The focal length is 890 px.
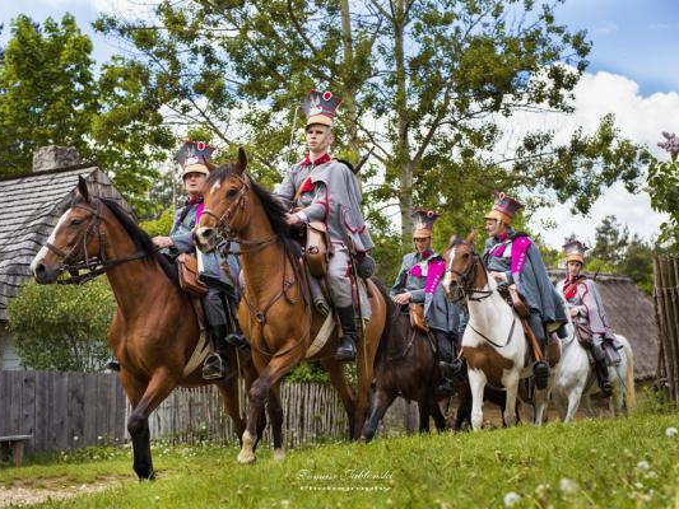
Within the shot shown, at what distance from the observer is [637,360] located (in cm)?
3006

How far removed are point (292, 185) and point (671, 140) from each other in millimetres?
6313

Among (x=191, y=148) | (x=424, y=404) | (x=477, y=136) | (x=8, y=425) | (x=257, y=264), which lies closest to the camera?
(x=257, y=264)

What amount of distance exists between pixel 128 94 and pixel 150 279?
2657 centimetres

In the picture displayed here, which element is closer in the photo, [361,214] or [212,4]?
[361,214]

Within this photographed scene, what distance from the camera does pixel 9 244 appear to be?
2196cm

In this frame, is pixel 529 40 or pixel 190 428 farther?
pixel 529 40

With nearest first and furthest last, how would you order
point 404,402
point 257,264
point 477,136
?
point 257,264 < point 404,402 < point 477,136

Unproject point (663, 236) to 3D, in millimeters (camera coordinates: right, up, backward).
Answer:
(5518, 315, -15210)

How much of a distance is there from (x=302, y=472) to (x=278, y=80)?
17601mm

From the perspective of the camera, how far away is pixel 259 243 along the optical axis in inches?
325

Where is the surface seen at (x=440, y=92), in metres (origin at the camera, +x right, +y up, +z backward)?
(2.58, 4.17, -22.82)

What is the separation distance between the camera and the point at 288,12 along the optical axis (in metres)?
23.1

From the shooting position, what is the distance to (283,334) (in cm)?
820

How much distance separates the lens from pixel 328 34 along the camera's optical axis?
23482 millimetres

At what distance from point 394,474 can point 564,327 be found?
7712mm

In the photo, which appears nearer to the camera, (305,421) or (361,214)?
(361,214)

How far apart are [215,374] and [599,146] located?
17.4m

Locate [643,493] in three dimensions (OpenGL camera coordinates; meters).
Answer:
(1.55, -1.21, -4.53)

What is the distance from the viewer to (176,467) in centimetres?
1433

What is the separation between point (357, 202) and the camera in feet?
30.6

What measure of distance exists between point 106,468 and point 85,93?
23343 millimetres

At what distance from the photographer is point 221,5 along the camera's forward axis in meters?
23.6
